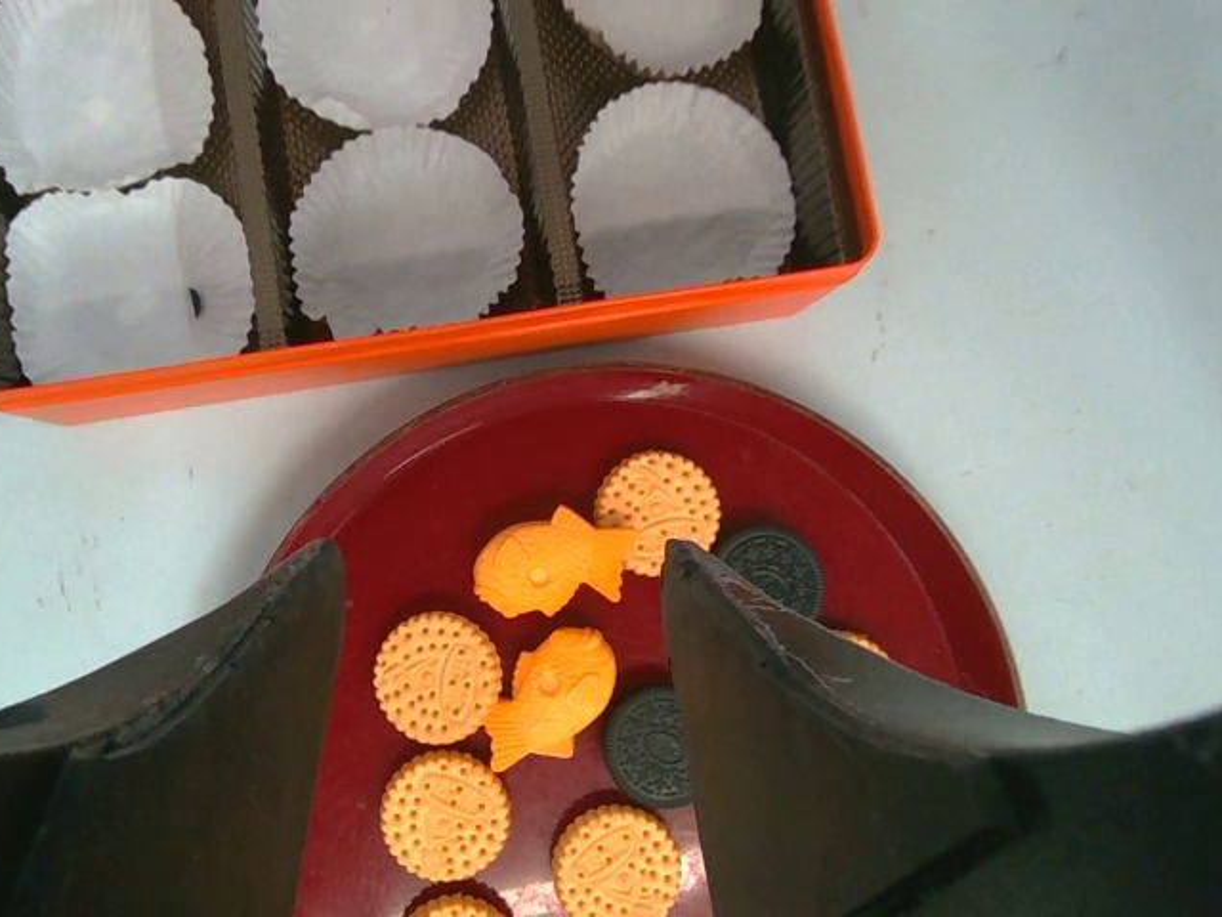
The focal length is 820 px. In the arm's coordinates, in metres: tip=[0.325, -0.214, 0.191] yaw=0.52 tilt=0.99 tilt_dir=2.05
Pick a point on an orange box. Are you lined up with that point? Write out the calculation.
Orange box: pixel (294, 367)
Where the gripper would land, going straight down: (485, 553)
Offset right in the image ~ -0.065 m
Offset up in the image ~ 0.064 m
Image right, in the arm's axes = (cos(yaw), sin(yaw)) = (cos(0.52), sin(0.52)) = (0.868, 0.497)
Image up, in the arm's axes = (-sin(yaw), cos(yaw)) = (-0.497, 0.868)
Move = offset right * image right + offset up * image up = -0.065 * (0.868, 0.497) + 0.064 * (-0.497, 0.868) = (-0.088, 0.023) m
New position = tip + move = (0.325, -0.214) + (-0.088, 0.023) = (0.237, -0.191) m
Distance to move = sqrt((-0.088)**2 + 0.023**2) = 0.091 m
Lined up (within 0.02 m)? 0.091 >= 0.02, so no
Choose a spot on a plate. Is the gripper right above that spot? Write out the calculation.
Plate: pixel (508, 453)
Where the gripper would land, going straight down: (485, 553)
Offset right in the image ~ 0.010 m
Offset up in the image ~ 0.039 m
Image right, in the arm's axes = (cos(yaw), sin(yaw)) = (cos(0.52), sin(0.52)) = (0.868, 0.497)
Image up, in the arm's axes = (-sin(yaw), cos(yaw)) = (-0.497, 0.868)
Move = offset right * image right + offset up * image up = 0.010 * (0.868, 0.497) + 0.039 * (-0.497, 0.868) = (-0.011, 0.039) m
New position = tip + move = (0.325, -0.214) + (-0.011, 0.039) = (0.314, -0.175) m
Distance to move = sqrt((-0.011)**2 + 0.039**2) = 0.041 m
Lined up (within 0.02 m)? 0.041 >= 0.02, so no
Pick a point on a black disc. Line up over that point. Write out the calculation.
Black disc: pixel (644, 744)
Where the gripper would land, going straight down: (485, 553)
Offset right in the image ~ 0.059 m
Offset up in the image ~ -0.072 m
Image right, in the arm's axes = (cos(yaw), sin(yaw)) = (cos(0.52), sin(0.52)) = (0.868, 0.497)
Image up, in the arm's axes = (-sin(yaw), cos(yaw)) = (-0.497, 0.868)
Move = offset right * image right + offset up * image up = 0.059 * (0.868, 0.497) + (-0.072) * (-0.497, 0.868) = (0.087, -0.033) m
New position = tip + move = (0.325, -0.214) + (0.087, -0.033) = (0.412, -0.247) m
Distance to move = sqrt(0.087**2 + (-0.033)**2) = 0.093 m
Lined up before the move (within 0.02 m)? 0.093 >= 0.02, so no
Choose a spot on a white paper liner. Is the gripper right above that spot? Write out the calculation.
White paper liner: pixel (92, 81)
Where the gripper would land, going straight down: (485, 553)
Offset right in the image ~ -0.154 m
Offset up in the image ~ 0.186 m
Image right, in the arm's axes = (cos(yaw), sin(yaw)) = (cos(0.52), sin(0.52)) = (0.868, 0.497)
Image up, in the arm's axes = (-sin(yaw), cos(yaw)) = (-0.497, 0.868)
Move = offset right * image right + offset up * image up = -0.154 * (0.868, 0.497) + 0.186 * (-0.497, 0.868) = (-0.226, 0.085) m
New position = tip + move = (0.325, -0.214) + (-0.226, 0.085) = (0.099, -0.129) m
Distance to move = sqrt((-0.226)**2 + 0.085**2) = 0.241 m
Lined up (within 0.02 m)? 0.241 >= 0.02, so no
